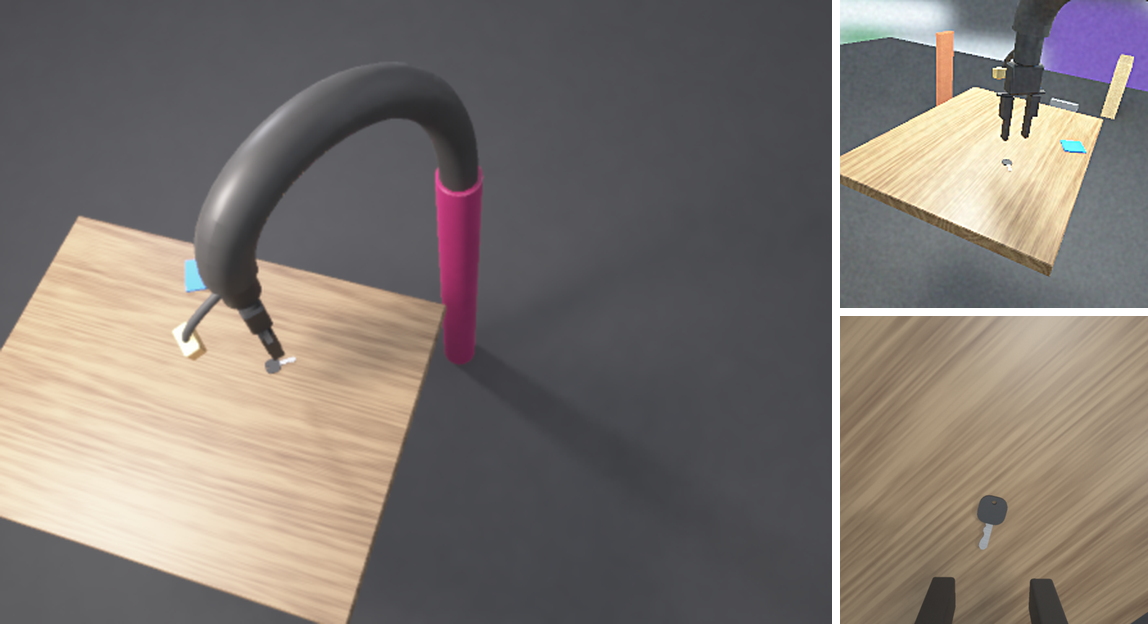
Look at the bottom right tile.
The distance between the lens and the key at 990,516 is 8.0 inches.
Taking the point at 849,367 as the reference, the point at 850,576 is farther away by 1.4 inches.
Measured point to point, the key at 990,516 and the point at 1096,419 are 4.9 inches apart.
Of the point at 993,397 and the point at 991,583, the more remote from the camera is the point at 991,583.
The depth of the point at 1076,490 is 8.0 inches.
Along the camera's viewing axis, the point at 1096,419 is 7.5 inches out.
